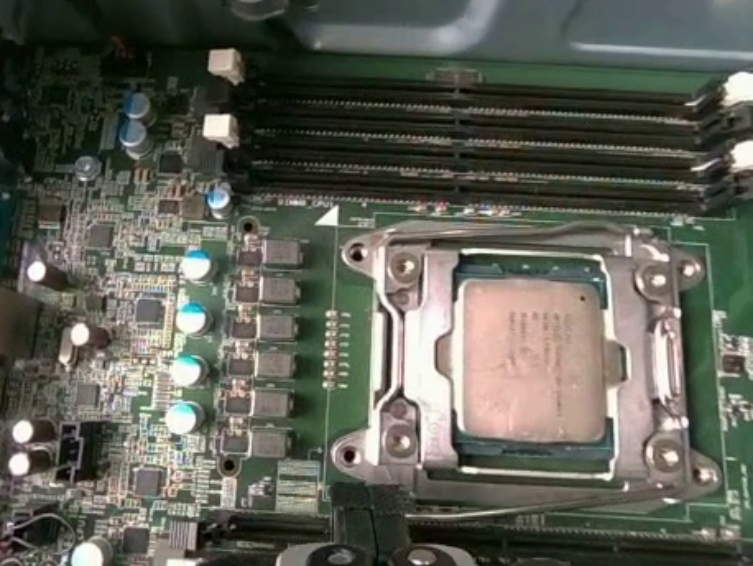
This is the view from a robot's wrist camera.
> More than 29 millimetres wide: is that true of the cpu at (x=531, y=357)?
Yes
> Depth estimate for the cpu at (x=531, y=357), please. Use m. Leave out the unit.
0.172
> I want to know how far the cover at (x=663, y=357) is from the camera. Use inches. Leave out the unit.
6.8
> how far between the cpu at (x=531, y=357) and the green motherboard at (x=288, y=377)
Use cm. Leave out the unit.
6.5
